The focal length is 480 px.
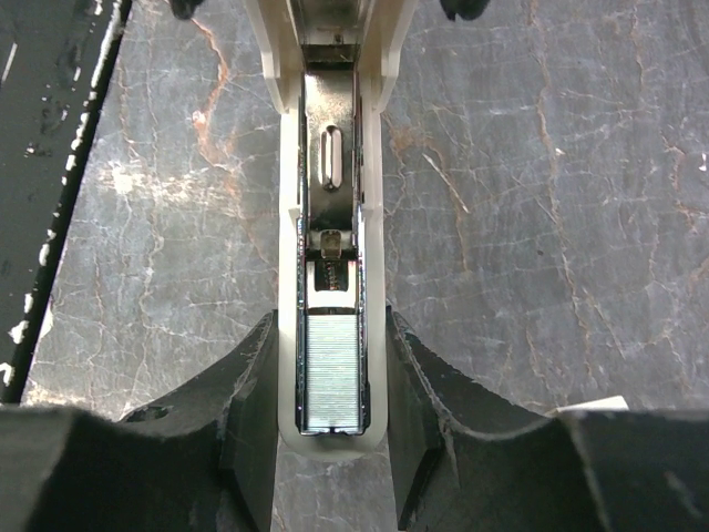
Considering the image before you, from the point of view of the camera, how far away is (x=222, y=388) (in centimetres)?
8.5

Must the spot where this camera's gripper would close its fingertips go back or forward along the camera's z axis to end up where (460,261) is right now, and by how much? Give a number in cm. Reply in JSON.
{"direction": "forward", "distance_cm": 6.8}

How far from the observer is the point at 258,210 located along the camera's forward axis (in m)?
0.21

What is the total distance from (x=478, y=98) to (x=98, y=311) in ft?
0.65

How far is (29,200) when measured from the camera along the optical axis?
198mm

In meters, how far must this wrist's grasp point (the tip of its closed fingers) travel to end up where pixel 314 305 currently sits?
0.02

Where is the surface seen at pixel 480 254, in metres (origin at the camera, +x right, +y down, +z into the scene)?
(0.057, -0.005, 0.219)

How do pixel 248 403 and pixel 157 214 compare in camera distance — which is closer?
pixel 248 403

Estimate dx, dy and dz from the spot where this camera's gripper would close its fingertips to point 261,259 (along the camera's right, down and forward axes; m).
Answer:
(-0.034, -0.020, 0.057)

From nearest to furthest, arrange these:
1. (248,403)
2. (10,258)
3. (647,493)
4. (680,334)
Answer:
(647,493) → (248,403) → (10,258) → (680,334)

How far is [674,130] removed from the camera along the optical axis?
0.24 metres

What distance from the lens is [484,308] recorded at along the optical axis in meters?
0.21

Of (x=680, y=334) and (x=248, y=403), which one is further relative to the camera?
(x=680, y=334)

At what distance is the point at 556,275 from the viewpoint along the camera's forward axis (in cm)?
22.2

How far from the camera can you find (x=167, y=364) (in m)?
0.20

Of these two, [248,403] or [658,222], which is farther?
[658,222]

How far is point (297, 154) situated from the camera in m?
0.13

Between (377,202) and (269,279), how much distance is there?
8.7 cm

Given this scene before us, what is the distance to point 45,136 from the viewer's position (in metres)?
0.20

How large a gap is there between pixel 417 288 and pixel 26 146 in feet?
0.59

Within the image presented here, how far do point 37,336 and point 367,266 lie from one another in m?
0.15

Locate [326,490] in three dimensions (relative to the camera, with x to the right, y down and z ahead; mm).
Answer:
(-12, 92, 194)

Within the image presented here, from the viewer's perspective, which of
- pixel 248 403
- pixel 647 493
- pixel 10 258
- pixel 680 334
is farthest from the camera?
pixel 680 334

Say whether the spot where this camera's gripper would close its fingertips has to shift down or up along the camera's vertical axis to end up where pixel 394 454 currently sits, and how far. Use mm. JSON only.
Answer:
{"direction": "down", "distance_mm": 29}

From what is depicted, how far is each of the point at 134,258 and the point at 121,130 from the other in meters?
0.06

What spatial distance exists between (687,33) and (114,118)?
28.8 cm

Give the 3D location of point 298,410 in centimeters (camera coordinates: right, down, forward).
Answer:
(-1.5, 3.8, 12.4)
